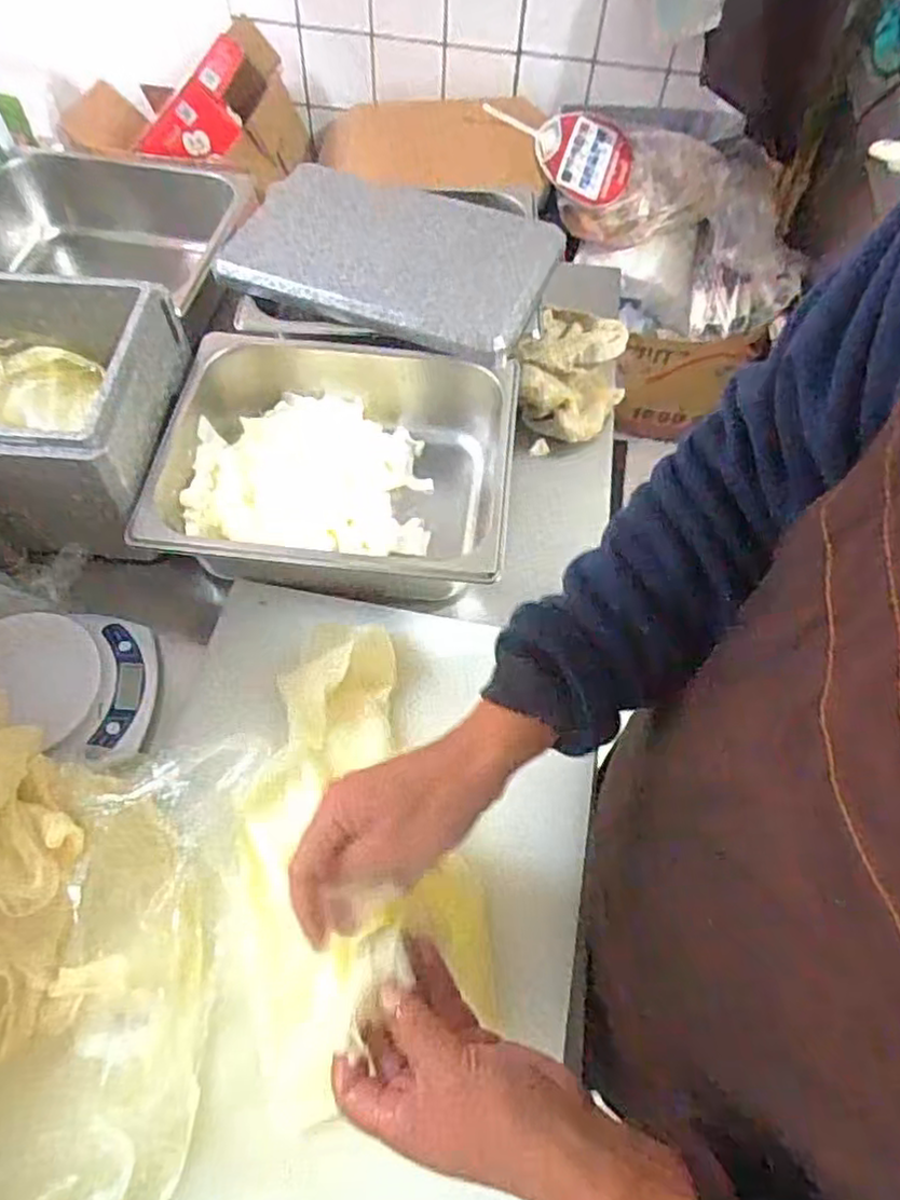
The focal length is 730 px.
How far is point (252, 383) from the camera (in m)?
0.69
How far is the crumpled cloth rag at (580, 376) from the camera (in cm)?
84.4
